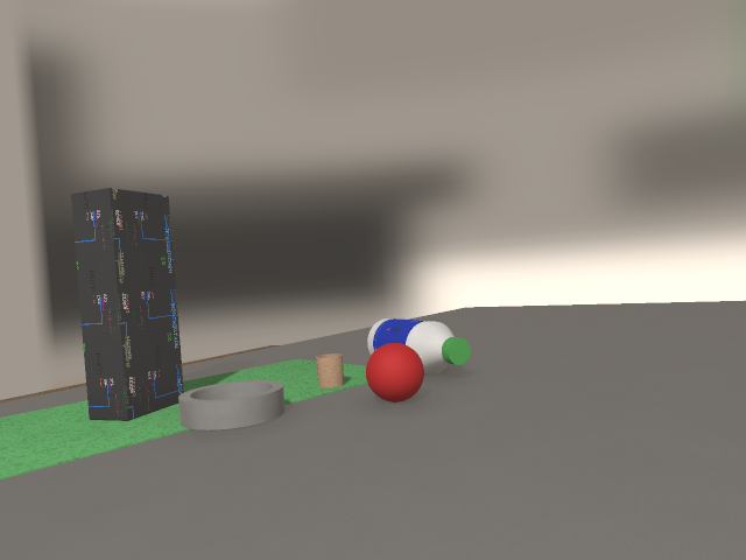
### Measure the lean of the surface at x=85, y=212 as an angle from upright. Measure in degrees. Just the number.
0

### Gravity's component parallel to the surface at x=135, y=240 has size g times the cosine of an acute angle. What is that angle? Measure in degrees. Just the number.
0

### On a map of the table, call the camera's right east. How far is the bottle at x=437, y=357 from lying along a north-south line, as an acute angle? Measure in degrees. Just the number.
29

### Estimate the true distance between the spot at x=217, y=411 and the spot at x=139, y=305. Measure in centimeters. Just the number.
16

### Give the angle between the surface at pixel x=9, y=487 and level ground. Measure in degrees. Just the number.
0

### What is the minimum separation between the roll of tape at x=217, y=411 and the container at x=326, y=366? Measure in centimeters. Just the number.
8

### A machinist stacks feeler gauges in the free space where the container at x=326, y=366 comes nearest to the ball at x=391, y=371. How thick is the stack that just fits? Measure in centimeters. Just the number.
8

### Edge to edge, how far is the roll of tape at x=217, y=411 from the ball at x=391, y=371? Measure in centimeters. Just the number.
8

